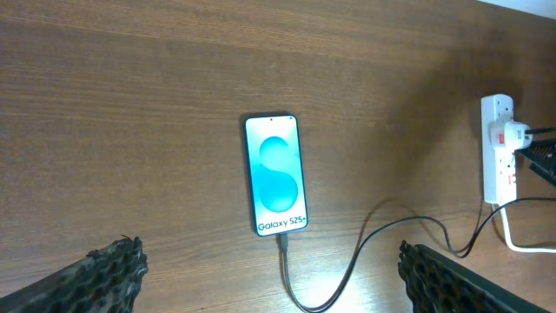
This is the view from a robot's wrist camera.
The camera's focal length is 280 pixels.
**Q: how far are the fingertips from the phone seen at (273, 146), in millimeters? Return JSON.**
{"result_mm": 290}

